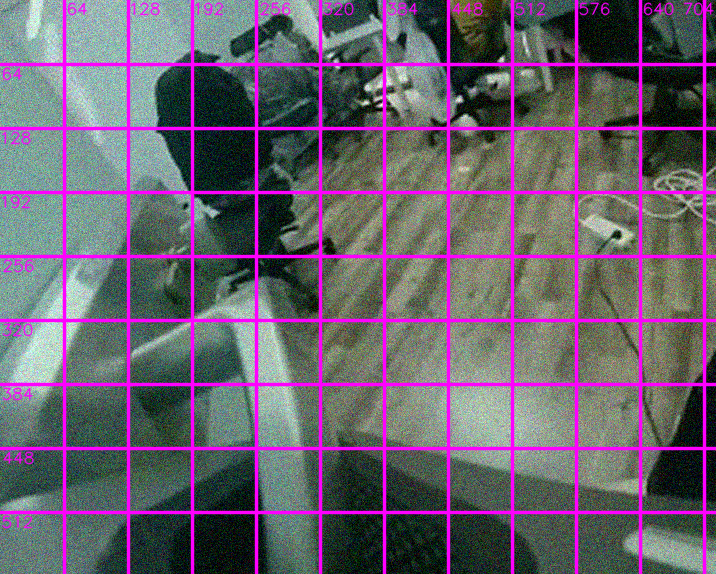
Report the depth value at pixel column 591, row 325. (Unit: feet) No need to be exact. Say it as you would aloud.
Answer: Three feet.
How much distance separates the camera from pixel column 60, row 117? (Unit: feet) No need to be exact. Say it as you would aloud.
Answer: Six feet.
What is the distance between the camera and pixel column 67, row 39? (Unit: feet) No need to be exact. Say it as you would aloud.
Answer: Five feet.
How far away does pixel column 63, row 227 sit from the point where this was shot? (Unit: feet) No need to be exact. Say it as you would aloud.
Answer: Six feet.
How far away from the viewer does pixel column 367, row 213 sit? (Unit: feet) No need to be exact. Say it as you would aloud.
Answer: Six feet.
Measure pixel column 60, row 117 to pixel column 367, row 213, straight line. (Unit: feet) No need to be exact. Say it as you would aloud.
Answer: Seven feet.
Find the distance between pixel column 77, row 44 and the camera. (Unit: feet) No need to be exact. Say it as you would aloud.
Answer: Six feet.
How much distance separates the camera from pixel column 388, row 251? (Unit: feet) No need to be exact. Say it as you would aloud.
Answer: Five feet.
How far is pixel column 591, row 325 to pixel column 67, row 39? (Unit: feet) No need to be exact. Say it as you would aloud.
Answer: Eleven feet.
